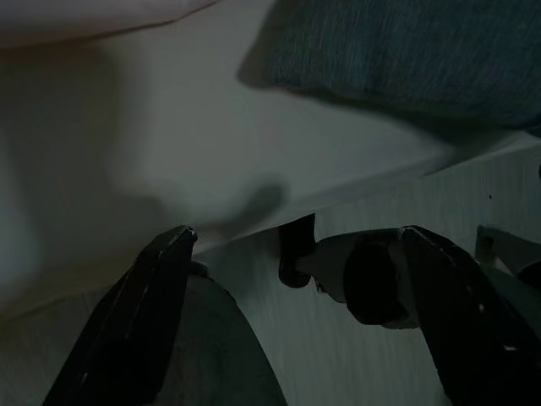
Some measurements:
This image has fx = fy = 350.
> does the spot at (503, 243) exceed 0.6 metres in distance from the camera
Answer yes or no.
yes
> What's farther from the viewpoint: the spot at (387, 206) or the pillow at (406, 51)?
Of the spot at (387, 206) and the pillow at (406, 51), the more remote from the camera is the spot at (387, 206).
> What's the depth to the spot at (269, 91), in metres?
From where the picture was taken, the spot at (269, 91) is about 0.171 metres away.
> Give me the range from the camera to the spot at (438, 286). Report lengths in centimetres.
The camera is separated from the spot at (438, 286) by 8.7 centimetres.
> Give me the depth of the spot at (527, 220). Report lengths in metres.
The range from the camera to the spot at (527, 220) is 0.934 metres.
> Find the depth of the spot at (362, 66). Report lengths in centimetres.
Measured from the camera, the spot at (362, 66) is 16.3 centimetres away.
